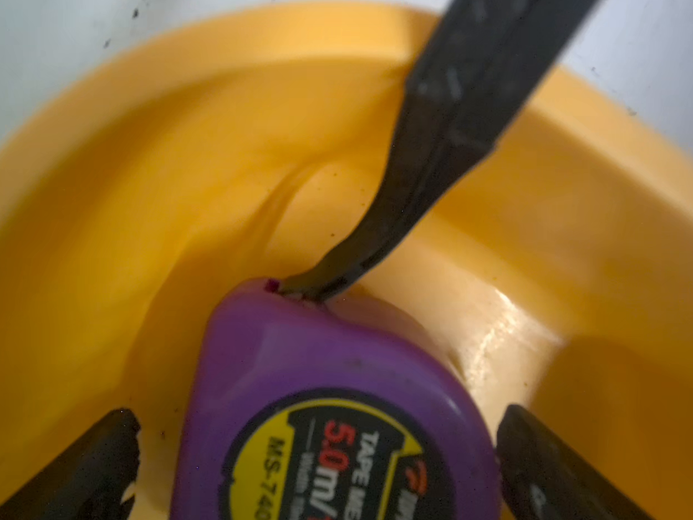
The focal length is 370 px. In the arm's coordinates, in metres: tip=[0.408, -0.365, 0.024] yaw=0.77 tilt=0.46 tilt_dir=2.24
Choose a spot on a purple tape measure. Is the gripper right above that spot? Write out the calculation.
Purple tape measure: at (326, 403)
Spot straight below the gripper: (318, 424)
Gap right in the image ≈ 0.000 m
Gap up in the image ≈ 0.018 m
Image right, in the arm's axes = (cos(yaw), sin(yaw)) = (cos(0.77), sin(0.77)) = (0.718, 0.696)
Image up, in the arm's axes = (-sin(yaw), cos(yaw)) = (-0.696, 0.718)
Move = gap right * image right + gap up * image up = 0.000 * (0.718, 0.696) + 0.018 * (-0.696, 0.718) = (-0.013, 0.013) m
Goal = tip + move = (0.408, -0.365) + (-0.013, 0.013) = (0.395, -0.352) m
Distance to move = sqrt((-0.013)^2 + 0.013^2) = 0.018 m
Lined up (within 0.02 m)? 0.018 < 0.02, so yes
